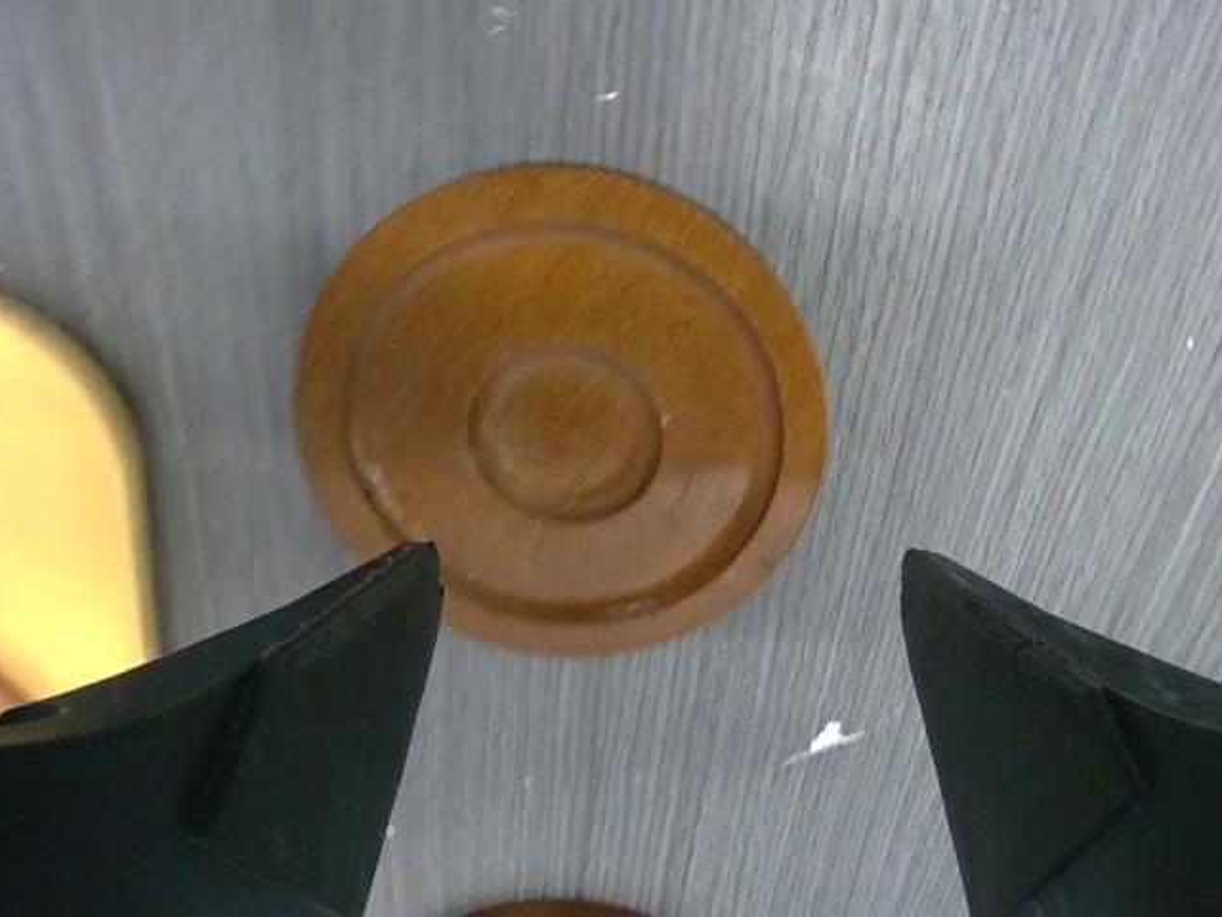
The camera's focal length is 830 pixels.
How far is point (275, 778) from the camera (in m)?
0.089
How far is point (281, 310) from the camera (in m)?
0.168
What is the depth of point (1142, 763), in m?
0.072
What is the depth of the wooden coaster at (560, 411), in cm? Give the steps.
Physical span ≈ 11.1 cm
Edges: (355, 247), (773, 565)
Span in the image = √((773 - 355)² + (565 - 247)²) = 525 px
Distance from the camera = focal length × physical span / span in the image = 830 × 11.1 / 525 = 17.5 cm
